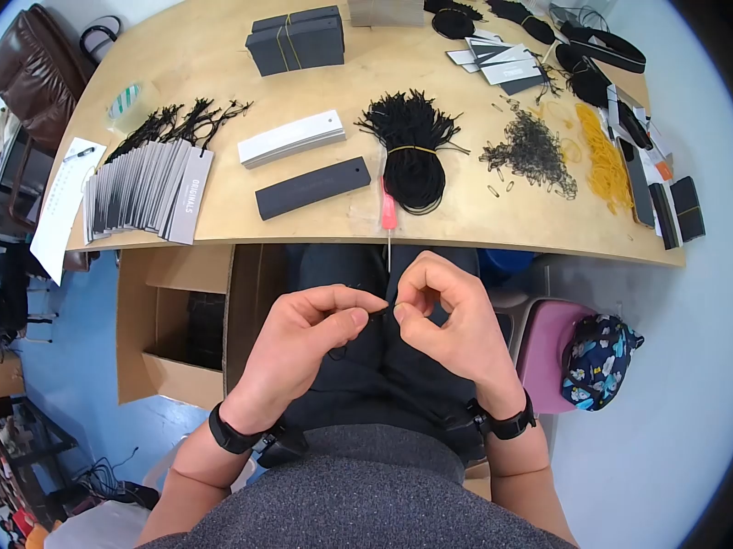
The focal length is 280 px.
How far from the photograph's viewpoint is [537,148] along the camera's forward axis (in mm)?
314

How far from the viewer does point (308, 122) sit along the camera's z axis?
289 mm

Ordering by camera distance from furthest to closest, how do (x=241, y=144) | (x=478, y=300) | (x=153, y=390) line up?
(x=153, y=390), (x=241, y=144), (x=478, y=300)

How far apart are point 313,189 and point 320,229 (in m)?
0.044

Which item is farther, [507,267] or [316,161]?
[507,267]

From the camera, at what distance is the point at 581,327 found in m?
0.528

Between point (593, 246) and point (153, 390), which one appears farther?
point (153, 390)

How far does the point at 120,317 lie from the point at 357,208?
681 mm

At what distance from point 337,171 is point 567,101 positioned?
1.443 ft

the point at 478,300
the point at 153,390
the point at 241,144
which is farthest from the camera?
the point at 153,390

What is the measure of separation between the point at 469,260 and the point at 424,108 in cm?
23.0

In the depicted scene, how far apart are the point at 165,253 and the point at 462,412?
2.753 feet

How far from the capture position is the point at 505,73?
12.64 inches

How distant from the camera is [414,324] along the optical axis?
20.0 centimetres

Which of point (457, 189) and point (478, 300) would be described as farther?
point (457, 189)

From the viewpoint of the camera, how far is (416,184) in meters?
0.286

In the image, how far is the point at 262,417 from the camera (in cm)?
21.2

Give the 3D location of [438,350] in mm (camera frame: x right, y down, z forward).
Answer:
(54, 55, 197)

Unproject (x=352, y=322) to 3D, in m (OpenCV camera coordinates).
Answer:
(-0.010, 0.036, 0.213)

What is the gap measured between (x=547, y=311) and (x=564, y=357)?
0.123 m

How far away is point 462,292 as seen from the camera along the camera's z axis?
204 millimetres

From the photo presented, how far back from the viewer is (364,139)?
1.015 ft

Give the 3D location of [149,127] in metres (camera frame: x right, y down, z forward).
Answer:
(-0.345, -0.246, 0.308)
